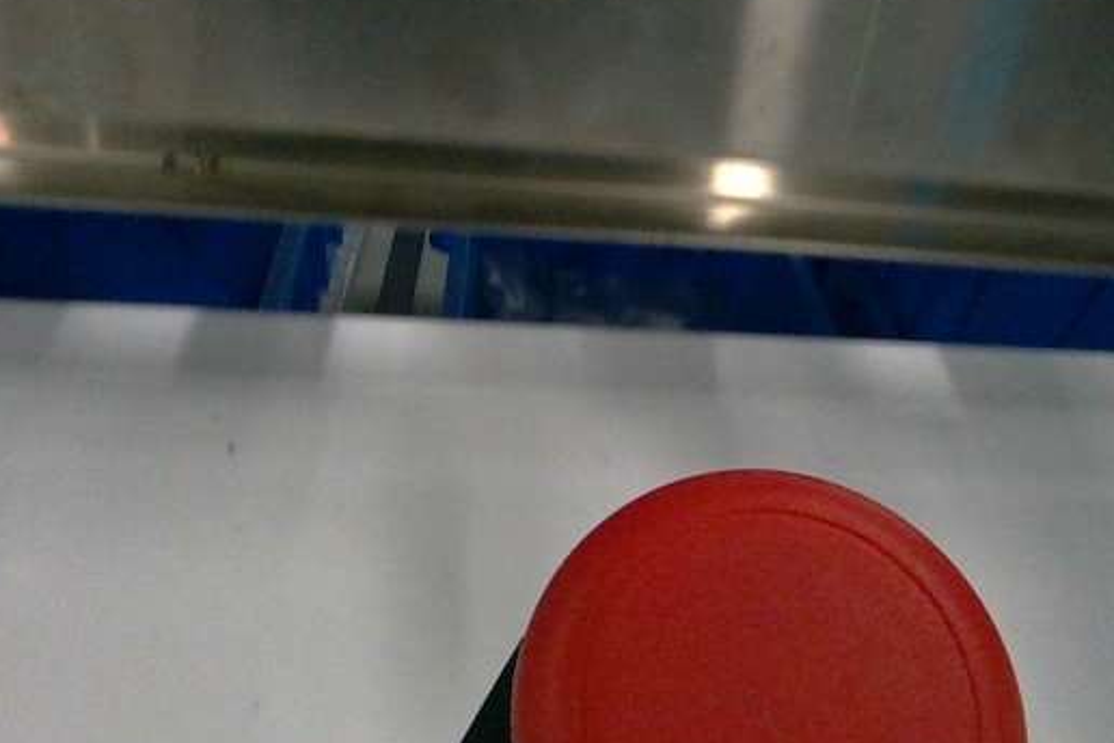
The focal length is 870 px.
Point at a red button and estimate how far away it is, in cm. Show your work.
Position in the image: (771, 709)
Opposite edges: (512, 703), (1022, 703)
Size in pixels = 1022 - 512 = 510 px
Physical size ~ 3.8 cm
Distance = focal length * physical size / size in pixels = 870 * 3.8 / 510 = 6.5 cm
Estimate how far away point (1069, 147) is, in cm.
27.5
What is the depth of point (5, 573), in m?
0.280
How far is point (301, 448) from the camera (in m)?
0.326
